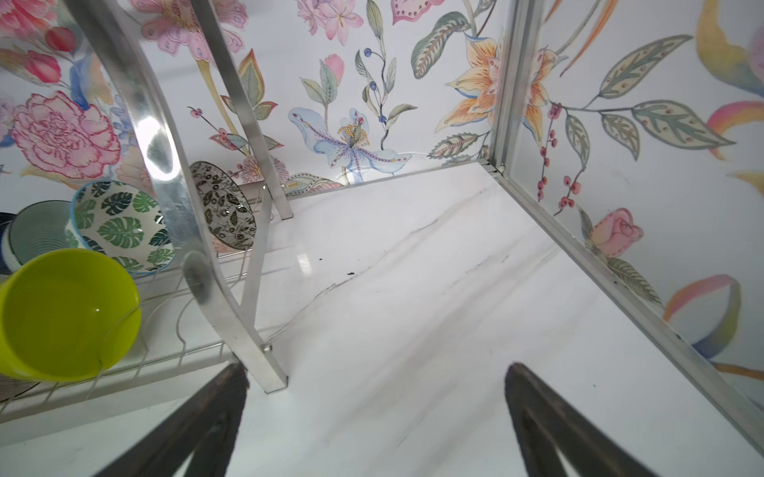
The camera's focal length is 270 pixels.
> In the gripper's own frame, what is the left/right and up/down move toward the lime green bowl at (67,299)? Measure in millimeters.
left 299mm, then down 93mm
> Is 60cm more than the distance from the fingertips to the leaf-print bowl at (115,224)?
yes
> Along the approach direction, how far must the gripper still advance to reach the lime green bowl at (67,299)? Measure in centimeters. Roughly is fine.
15cm
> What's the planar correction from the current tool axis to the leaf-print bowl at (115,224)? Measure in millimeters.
left 341mm, then down 72mm
